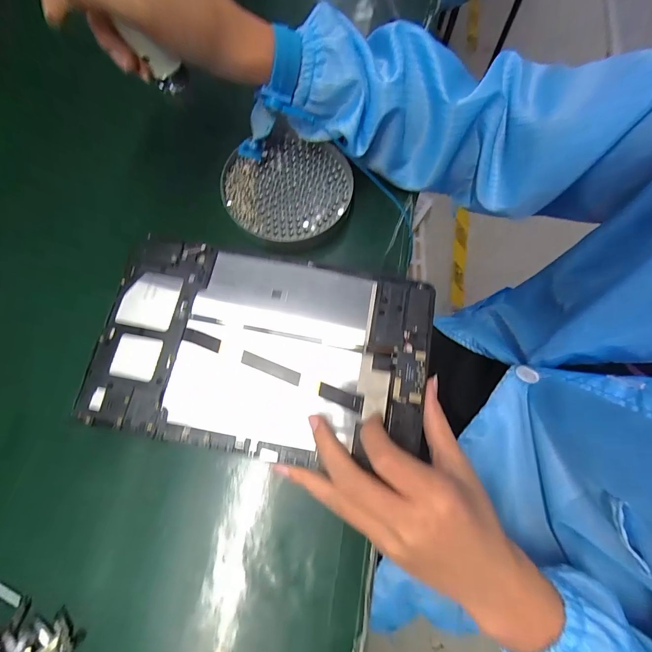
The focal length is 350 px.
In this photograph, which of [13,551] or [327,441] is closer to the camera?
[327,441]

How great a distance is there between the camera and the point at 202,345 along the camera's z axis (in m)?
0.263

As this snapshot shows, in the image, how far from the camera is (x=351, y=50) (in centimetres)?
25.4

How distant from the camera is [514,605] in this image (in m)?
0.219

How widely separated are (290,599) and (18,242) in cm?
49.2

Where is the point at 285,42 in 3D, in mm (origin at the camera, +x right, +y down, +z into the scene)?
(-28, -197, 244)

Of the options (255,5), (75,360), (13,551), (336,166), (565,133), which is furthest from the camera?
(255,5)

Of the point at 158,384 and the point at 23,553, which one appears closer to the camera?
the point at 158,384

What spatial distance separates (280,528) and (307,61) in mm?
334

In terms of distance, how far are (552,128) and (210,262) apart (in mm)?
277

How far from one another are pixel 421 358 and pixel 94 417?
236mm

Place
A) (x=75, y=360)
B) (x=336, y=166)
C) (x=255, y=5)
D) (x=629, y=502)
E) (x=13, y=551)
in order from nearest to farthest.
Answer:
1. (x=629, y=502)
2. (x=336, y=166)
3. (x=13, y=551)
4. (x=75, y=360)
5. (x=255, y=5)

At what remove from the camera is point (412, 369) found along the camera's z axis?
0.260m

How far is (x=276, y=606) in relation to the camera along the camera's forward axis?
0.237 meters

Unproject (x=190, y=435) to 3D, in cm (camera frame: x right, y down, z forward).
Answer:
(-9.4, 7.6, 24.3)

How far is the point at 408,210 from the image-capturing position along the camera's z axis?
0.327 meters

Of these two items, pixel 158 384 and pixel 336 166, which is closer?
pixel 158 384

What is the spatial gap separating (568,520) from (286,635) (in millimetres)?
248

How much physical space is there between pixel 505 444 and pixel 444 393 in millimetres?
137

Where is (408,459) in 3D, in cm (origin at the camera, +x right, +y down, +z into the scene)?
(4.8, 7.8, 20.7)

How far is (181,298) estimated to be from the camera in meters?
0.274

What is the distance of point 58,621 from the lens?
22.9 centimetres

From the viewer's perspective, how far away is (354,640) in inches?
9.27
